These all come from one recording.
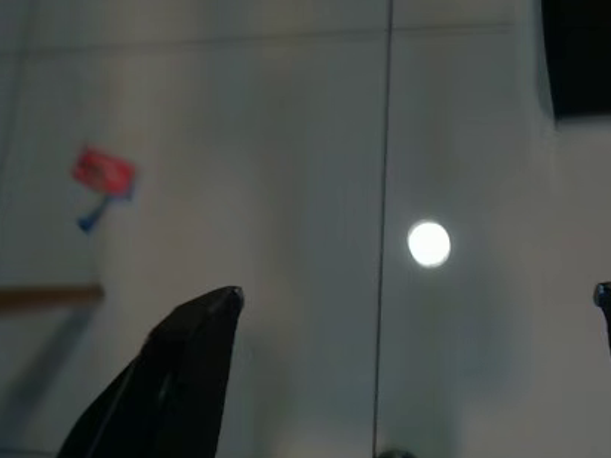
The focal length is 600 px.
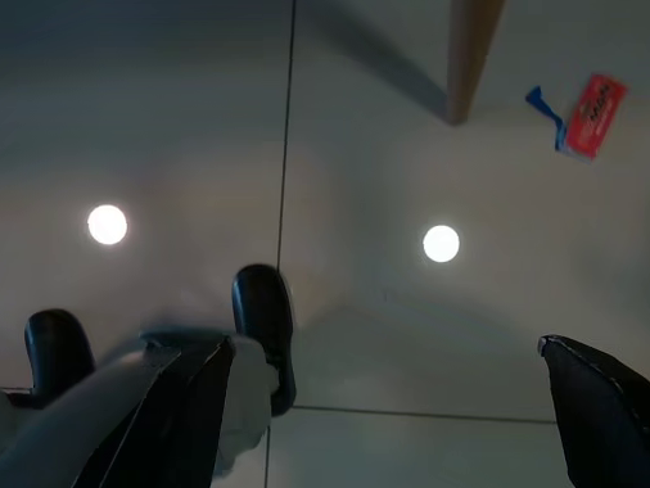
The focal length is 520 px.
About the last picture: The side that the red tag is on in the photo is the right.
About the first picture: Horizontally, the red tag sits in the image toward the left.
